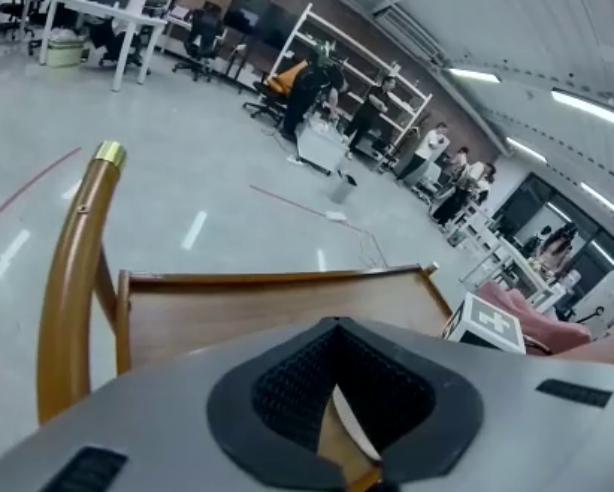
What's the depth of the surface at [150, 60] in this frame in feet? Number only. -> 8
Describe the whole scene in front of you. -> I'm looking at a large, tilted view of a workspace with a pale shiny floor, desks, chairs, shelves and several people in the background. Close to me is a brown wooden piece of furniture with a rounded post that has a gold-coloured tip, and a white box with a cross on it sits to the right. Part of my dark gripper is visible at the bottom.
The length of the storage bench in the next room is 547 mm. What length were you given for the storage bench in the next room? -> 547 mm
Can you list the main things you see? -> I see a brown wooden piece of furniture, a white box with a cross, something pink, desks, office chairs, white shelves, people and ceiling lights.
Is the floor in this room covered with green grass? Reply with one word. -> No
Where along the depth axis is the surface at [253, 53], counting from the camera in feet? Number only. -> 11
